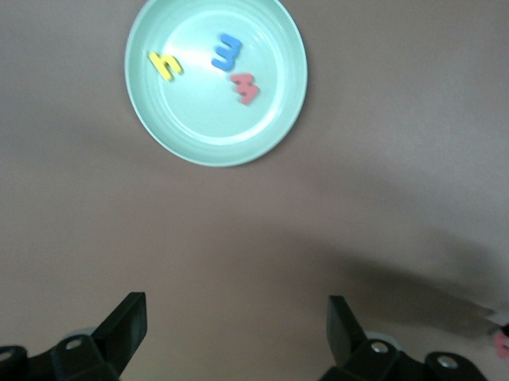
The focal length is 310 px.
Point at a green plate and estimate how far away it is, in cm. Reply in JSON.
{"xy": [200, 120], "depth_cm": 36.9}
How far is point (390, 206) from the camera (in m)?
0.40
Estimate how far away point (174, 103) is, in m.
0.36
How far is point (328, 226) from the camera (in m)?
0.41
